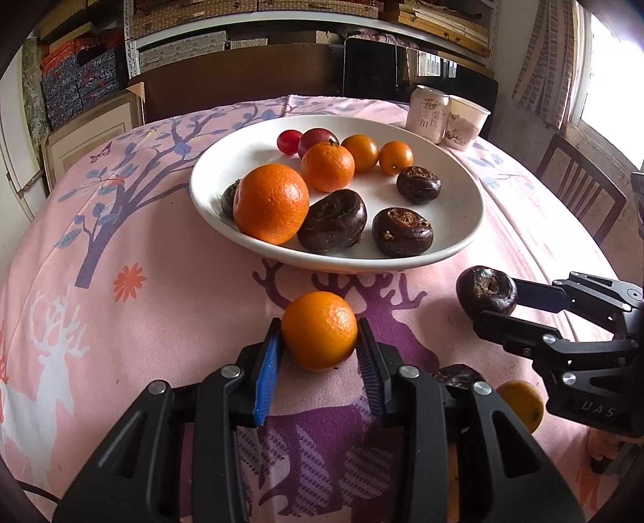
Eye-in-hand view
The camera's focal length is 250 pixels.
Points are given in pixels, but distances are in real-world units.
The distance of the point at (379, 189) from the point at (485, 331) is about 15.2cm.
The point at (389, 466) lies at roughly 8.6cm from the camera.
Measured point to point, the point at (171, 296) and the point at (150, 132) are 39.2cm apart.
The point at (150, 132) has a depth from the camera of 33.0cm.
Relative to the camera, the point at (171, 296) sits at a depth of 13.9cm.
